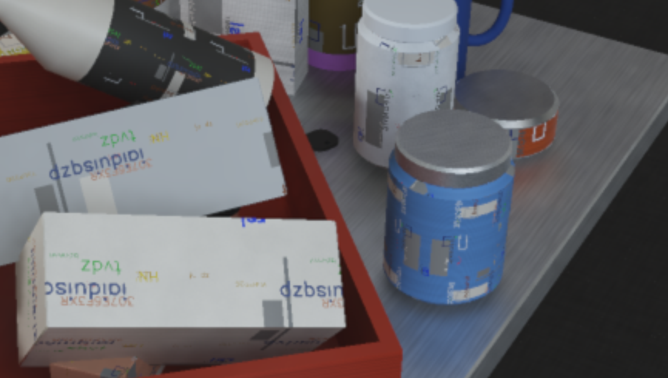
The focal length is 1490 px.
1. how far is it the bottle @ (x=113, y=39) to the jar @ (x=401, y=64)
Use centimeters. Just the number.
20.6
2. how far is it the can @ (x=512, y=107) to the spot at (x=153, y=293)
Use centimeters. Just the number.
41.1
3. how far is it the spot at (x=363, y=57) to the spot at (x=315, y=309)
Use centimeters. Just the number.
28.5
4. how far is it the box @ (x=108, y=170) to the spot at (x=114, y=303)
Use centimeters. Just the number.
10.6
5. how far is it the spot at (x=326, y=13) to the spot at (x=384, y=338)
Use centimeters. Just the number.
43.7
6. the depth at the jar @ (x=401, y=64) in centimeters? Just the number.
105.6
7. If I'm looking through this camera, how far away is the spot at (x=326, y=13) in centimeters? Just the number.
120.8
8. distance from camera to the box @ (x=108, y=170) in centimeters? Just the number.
87.9
